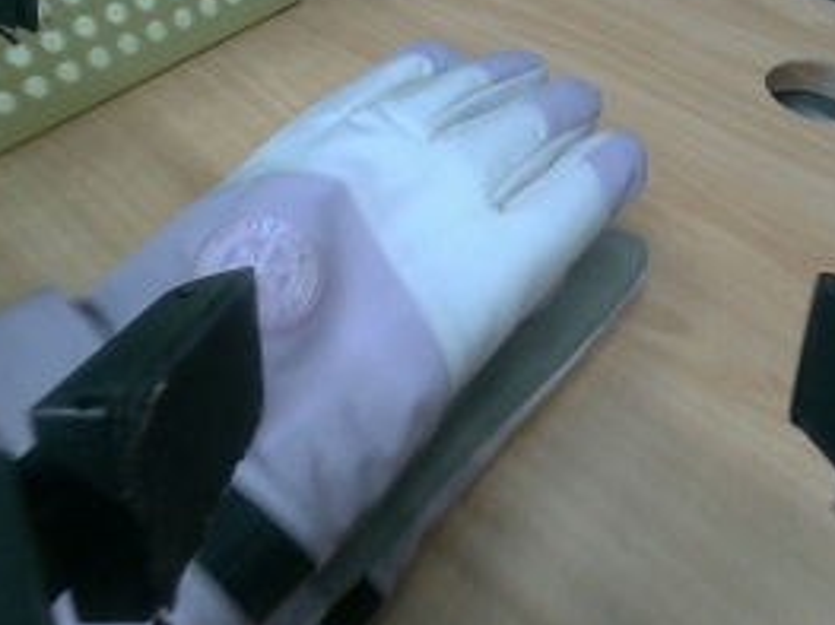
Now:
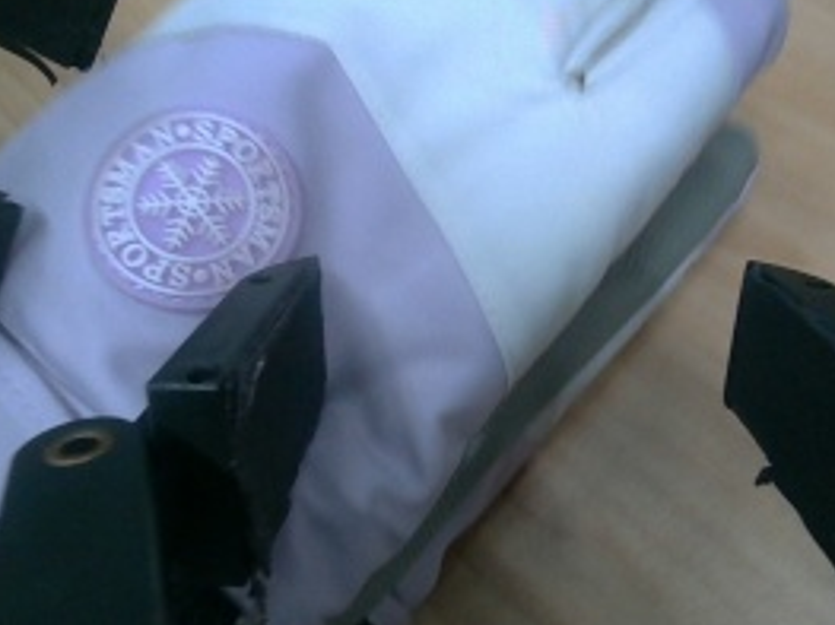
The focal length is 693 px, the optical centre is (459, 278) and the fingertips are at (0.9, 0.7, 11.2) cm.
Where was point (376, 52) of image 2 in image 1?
[374, 188]
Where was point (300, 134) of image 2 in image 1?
[325, 232]
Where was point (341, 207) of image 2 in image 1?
[351, 278]
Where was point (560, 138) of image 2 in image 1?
[488, 239]
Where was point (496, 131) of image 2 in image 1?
[447, 234]
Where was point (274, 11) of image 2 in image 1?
[311, 162]
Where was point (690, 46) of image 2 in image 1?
[575, 186]
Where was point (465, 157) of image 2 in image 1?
[427, 248]
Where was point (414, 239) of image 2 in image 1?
[394, 298]
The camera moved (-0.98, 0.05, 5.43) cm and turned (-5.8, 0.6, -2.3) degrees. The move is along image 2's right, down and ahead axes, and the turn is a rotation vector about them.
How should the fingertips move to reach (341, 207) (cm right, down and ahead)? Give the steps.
Match in image 1: (351, 278)
Lens distortion: small
Corrected for the turn = (351, 278) rotated by (5.8, -0.6, 2.3) degrees = (344, 203)
Shift in y = 203 - 207 = -4 px, too small to triangulate
Depth by eye: about 8.7 cm
Right of the camera = (x - centre x) * depth / focal length = (341 - 459) * 8.7 / 693 = -1.5 cm
Down from the camera = (y - centre y) * depth / focal length = (207 - 278) * 8.7 / 693 = -0.9 cm
From the fingertips = (right, down, depth) - fingertips = (-1.5, -0.9, 8.7) - (0.9, 0.7, 11.2) = (-2.4, -1.6, -2.5) cm
Between the fingers? no
